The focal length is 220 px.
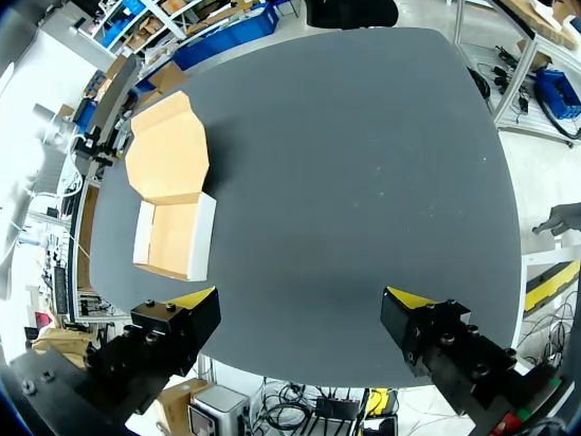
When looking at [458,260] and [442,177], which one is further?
[442,177]

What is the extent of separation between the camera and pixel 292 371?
265 millimetres

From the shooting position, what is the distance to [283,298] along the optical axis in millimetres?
296

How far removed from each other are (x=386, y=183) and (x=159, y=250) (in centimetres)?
44.7

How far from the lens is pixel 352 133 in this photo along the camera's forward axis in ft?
1.021

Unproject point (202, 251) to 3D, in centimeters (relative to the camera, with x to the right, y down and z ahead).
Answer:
(-14.6, 5.5, 34.7)

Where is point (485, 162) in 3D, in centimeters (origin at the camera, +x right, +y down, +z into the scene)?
(28.2, -8.1, 22.4)

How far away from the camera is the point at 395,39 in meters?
0.324

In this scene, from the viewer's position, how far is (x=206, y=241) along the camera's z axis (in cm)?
35.7

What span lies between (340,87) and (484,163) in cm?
27.3

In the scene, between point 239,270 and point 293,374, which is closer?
point 293,374

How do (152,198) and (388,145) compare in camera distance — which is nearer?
(388,145)

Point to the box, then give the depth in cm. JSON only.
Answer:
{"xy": [175, 233], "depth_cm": 40.2}

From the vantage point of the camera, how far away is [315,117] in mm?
342

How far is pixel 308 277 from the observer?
0.950 ft

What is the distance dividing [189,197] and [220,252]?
12.0 cm

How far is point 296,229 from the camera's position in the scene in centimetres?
31.1

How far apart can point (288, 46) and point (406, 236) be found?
49.9 cm
